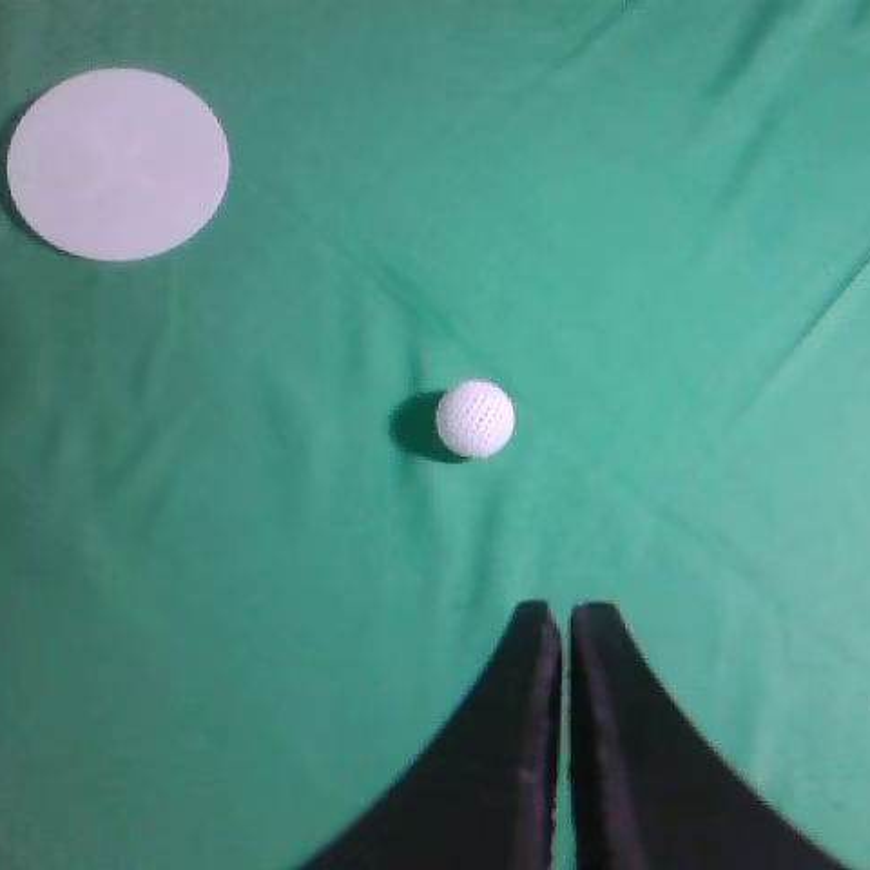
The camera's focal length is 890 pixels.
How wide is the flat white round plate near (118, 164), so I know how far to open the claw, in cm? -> Around 12.9 centimeters.
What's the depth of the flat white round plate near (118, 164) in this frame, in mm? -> Around 532 millimeters.
